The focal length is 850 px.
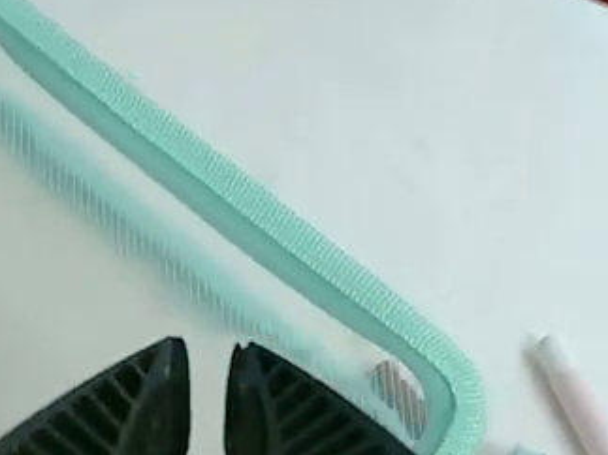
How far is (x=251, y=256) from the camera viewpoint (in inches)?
11.36

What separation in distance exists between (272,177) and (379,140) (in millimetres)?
56

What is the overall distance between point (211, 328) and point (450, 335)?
90mm

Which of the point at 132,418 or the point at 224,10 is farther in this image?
the point at 224,10

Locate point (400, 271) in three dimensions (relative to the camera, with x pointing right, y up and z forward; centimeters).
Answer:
(3.6, -1.7, 32.3)

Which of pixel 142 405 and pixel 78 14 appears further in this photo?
pixel 78 14

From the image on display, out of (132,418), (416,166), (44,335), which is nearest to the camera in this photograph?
(132,418)

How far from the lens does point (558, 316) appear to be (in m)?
0.337

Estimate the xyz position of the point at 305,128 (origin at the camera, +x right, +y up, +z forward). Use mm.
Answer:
(1, 40, 347)

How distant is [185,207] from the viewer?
307 millimetres

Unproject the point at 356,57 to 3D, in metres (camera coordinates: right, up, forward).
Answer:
(0.023, 0.076, 0.381)

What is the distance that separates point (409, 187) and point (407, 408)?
9.8 centimetres

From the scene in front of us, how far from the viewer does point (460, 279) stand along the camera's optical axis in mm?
331

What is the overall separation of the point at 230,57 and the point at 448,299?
134mm

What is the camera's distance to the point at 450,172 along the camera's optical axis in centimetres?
36.2

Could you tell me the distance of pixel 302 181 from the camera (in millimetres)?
332

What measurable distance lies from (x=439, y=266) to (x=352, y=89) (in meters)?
0.090

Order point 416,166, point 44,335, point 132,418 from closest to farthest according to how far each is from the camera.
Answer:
point 132,418 → point 44,335 → point 416,166

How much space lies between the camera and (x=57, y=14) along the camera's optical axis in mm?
335

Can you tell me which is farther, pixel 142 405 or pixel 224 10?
pixel 224 10

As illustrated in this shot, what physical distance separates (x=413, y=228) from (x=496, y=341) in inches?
2.09

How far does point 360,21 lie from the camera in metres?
0.397

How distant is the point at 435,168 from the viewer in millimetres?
360
